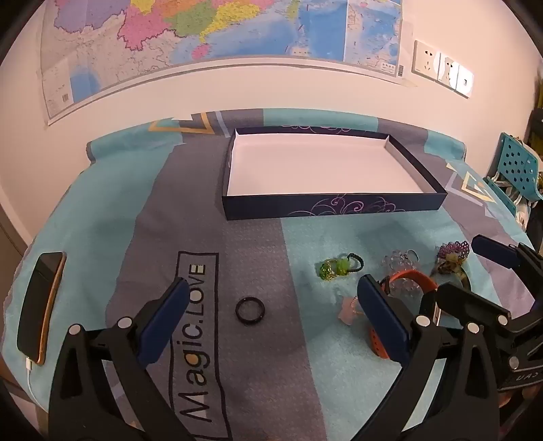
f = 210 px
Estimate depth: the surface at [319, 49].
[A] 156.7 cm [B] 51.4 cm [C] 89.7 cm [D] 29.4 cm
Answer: [D] 29.4 cm
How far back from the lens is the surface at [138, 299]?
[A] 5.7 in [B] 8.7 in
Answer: [A] 5.7 in
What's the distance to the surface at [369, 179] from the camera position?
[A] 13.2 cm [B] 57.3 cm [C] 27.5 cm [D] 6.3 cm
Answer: [C] 27.5 cm
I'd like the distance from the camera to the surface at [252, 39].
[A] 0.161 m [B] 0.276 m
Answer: [B] 0.276 m
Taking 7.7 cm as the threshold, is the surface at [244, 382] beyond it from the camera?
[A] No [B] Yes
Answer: [B] Yes
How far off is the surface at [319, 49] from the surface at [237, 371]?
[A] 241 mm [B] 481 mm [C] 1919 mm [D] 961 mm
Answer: [B] 481 mm
